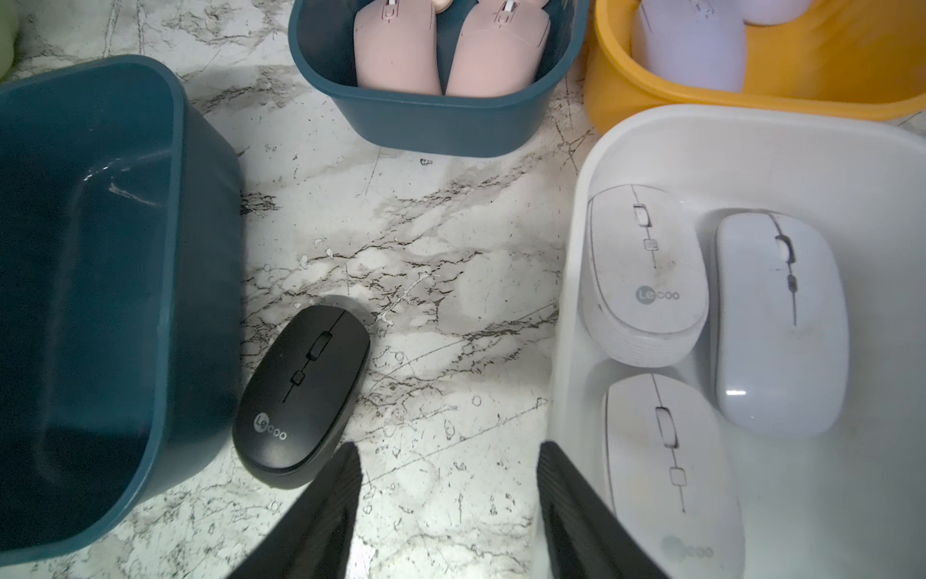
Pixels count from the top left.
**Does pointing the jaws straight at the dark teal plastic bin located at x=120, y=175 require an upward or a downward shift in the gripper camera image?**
up

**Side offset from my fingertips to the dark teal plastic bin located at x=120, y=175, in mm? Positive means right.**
-269

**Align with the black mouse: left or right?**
left

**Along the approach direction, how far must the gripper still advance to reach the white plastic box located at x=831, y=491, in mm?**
43

